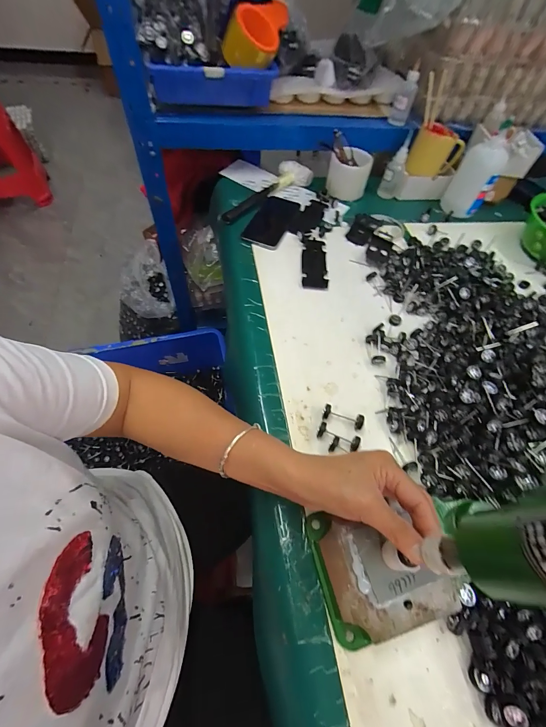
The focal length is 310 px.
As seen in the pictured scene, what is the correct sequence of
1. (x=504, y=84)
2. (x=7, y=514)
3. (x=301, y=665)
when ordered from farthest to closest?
(x=504, y=84), (x=301, y=665), (x=7, y=514)

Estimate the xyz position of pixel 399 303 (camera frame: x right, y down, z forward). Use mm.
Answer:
(222, -105, 540)

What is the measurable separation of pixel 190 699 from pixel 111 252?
5.891 feet

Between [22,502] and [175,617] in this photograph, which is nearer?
[22,502]

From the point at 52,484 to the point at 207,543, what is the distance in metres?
0.408

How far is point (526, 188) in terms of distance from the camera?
0.856m

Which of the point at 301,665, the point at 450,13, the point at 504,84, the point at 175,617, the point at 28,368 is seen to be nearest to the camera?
the point at 28,368

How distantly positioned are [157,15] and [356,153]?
1.428 feet

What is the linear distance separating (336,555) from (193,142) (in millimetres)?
784

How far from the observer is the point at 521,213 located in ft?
2.429

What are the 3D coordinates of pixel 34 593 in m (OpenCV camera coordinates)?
(-0.142, 0.138, 0.183)

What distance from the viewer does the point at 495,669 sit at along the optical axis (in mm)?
278

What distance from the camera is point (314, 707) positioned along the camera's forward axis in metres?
0.267

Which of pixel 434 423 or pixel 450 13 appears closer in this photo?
pixel 434 423

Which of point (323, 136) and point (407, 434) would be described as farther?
point (323, 136)

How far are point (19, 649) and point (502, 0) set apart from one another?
107.5cm

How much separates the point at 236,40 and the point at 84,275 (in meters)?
1.418

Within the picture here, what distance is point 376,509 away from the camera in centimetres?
25.0

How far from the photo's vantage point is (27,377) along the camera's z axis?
22.7 centimetres

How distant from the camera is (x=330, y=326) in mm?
494

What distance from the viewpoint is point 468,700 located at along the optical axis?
0.907 feet

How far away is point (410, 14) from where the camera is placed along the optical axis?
22.65 inches

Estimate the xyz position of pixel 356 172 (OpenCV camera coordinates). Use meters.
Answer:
(0.178, -0.407, 0.651)
